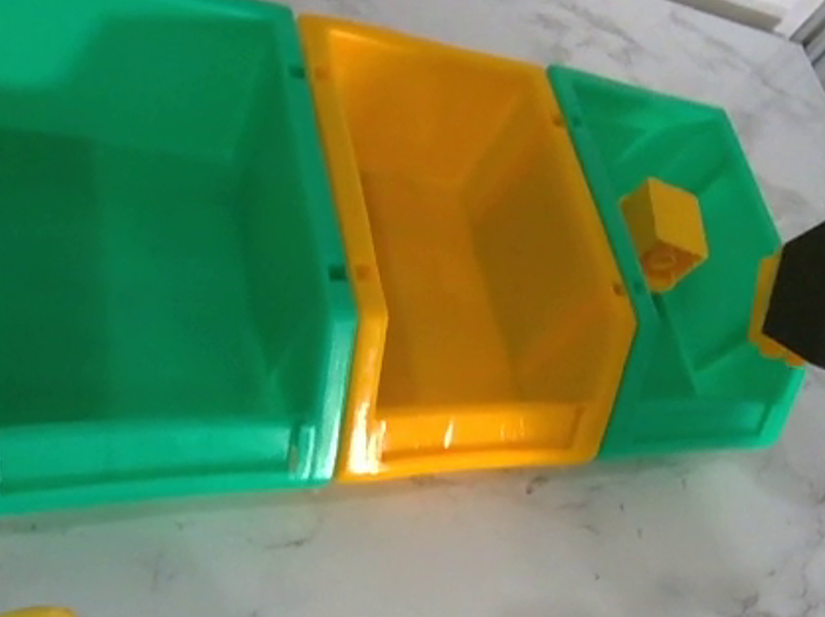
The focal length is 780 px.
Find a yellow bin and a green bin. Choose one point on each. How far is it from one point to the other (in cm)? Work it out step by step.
Yellow bin: at (497, 319), depth ≈ 38.3 cm
Green bin: at (137, 303), depth ≈ 30.3 cm
Offset across the image ≈ 14.4 cm
Depth offset = 38.3 - 30.3 = 8.0 cm
Distance = √(offset across the image² + depth offset²) = √(14.4² + 8.0²) = 16.5 cm
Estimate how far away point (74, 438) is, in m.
0.230
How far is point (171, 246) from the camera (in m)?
0.320
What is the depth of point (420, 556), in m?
0.317
